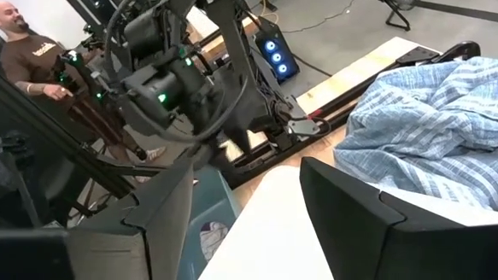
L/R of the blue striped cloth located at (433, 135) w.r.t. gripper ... right
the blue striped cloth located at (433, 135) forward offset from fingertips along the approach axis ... 28.4 centimeters
